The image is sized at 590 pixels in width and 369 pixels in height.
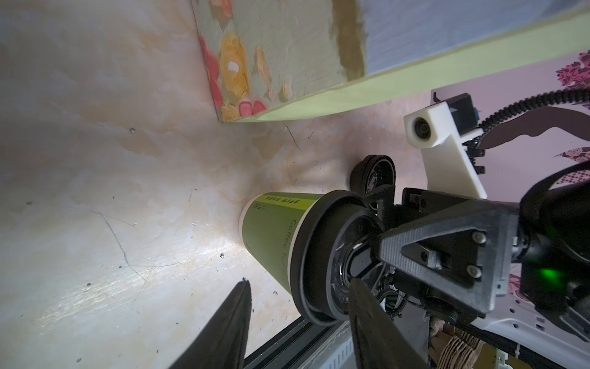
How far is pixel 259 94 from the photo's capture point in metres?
0.14

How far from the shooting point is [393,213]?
0.770 feet

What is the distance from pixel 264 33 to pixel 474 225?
6.64 inches

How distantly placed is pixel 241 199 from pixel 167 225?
2.65 inches

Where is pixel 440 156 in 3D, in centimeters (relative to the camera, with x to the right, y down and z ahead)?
(12.9, -1.7, 18.8)

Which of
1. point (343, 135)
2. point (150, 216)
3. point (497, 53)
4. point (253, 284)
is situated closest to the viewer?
point (497, 53)

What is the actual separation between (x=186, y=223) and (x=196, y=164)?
0.05 meters

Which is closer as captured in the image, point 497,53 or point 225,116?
point 497,53

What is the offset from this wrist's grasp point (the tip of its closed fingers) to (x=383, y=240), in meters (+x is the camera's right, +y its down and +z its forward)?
(0.060, -0.009, 0.051)

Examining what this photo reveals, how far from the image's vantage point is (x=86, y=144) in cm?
13.6

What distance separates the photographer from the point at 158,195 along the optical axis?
165 mm

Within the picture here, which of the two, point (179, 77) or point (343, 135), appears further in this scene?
point (343, 135)

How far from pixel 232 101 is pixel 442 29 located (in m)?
0.14

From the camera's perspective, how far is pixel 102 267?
0.14 m

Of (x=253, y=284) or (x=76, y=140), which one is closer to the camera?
(x=76, y=140)

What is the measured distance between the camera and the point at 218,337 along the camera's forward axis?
6.3cm

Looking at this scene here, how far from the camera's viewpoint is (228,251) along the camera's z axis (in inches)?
8.17

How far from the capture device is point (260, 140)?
8.80 inches

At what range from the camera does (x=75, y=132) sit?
0.13m

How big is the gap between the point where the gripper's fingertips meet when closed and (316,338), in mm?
280

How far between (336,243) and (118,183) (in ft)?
0.52

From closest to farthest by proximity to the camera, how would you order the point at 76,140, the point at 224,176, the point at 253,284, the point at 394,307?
the point at 76,140, the point at 224,176, the point at 253,284, the point at 394,307

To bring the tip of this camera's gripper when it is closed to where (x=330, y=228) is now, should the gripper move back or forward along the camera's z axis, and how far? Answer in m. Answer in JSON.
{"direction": "forward", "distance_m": 0.042}

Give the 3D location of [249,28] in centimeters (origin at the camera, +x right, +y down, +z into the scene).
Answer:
(-2.9, -8.3, 12.4)

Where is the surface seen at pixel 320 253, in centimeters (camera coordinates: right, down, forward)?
(1.4, 4.6, 13.1)

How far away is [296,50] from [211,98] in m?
0.12

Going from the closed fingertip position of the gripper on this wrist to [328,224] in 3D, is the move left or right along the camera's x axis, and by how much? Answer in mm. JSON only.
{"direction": "right", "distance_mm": 21}
